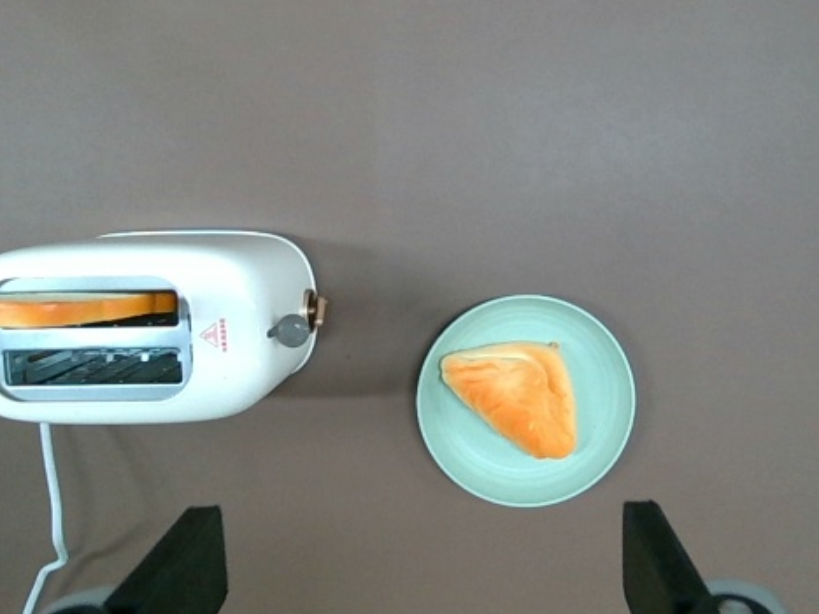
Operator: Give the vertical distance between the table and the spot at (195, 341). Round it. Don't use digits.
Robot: Sixteen centimetres
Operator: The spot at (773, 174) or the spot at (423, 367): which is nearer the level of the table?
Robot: The spot at (773, 174)
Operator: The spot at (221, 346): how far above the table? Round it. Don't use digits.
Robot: Sixteen centimetres
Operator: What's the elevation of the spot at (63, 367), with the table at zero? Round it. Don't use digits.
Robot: Thirteen centimetres
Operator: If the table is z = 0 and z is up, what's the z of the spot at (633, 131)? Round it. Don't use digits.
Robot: Zero centimetres
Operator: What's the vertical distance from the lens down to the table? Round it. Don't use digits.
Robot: Sixty-three centimetres
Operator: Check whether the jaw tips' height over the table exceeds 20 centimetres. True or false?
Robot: True
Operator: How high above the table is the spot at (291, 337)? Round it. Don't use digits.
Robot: Fourteen centimetres
